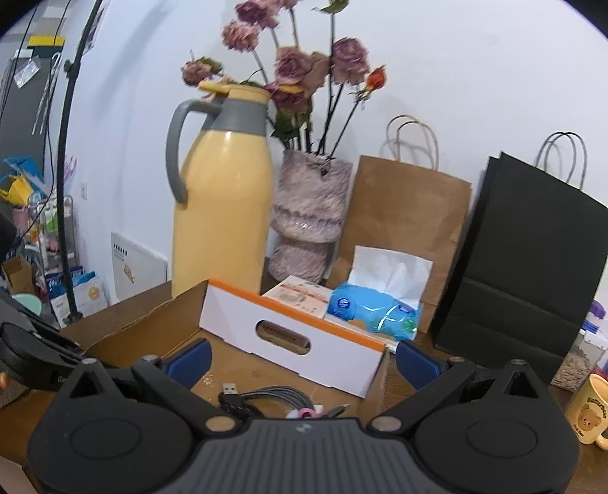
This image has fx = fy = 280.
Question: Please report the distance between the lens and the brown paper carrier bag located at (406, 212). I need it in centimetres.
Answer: 44.1 cm

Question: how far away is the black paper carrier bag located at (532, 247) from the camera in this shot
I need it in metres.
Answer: 0.318 m

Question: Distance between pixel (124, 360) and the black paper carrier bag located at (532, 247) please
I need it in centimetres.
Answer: 53.3 cm

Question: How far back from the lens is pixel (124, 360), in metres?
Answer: 0.224 m

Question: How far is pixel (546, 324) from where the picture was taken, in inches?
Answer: 12.7 in

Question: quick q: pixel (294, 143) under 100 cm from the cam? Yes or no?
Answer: yes

